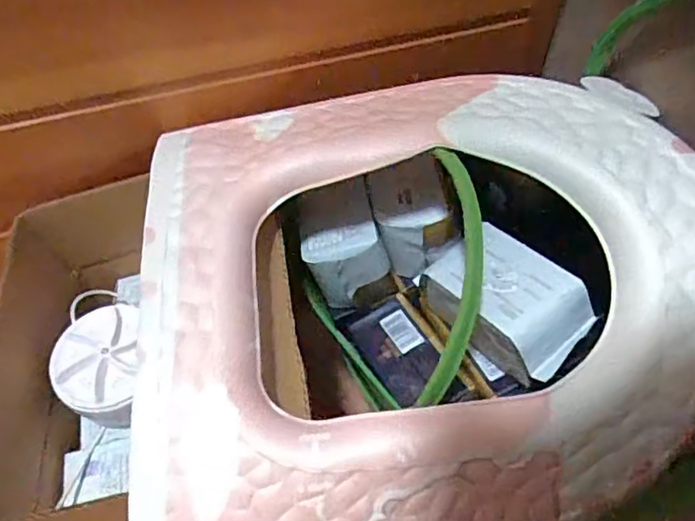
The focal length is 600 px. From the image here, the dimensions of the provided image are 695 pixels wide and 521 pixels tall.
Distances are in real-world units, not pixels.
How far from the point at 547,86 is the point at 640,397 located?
0.23m

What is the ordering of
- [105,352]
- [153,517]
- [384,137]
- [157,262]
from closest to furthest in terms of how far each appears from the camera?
[153,517] → [157,262] → [384,137] → [105,352]

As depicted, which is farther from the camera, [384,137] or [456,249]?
[456,249]

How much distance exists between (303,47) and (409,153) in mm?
151

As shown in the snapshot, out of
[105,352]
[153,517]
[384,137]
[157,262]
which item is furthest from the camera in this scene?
[105,352]

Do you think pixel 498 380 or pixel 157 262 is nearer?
pixel 157 262

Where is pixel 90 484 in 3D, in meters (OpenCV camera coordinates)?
(-0.194, 0.169, 0.450)

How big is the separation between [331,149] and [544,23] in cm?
27.3

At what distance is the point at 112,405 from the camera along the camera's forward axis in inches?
17.42

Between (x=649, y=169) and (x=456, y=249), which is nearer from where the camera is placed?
(x=649, y=169)

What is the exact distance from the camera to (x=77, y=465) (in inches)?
18.29

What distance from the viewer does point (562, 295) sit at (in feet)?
1.33

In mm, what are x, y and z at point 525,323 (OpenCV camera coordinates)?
(119, 42, 398)

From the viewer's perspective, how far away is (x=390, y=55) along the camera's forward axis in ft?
1.69

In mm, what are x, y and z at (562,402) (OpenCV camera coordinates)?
(123, 81, 340)

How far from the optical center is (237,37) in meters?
0.45

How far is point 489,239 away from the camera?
17.65 inches

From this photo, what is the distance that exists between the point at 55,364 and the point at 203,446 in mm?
193

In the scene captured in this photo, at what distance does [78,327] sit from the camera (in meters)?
0.47

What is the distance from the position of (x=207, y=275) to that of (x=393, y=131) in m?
0.16

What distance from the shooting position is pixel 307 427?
340mm

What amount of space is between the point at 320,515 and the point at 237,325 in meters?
0.12

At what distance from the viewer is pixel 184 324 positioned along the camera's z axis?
1.180 ft
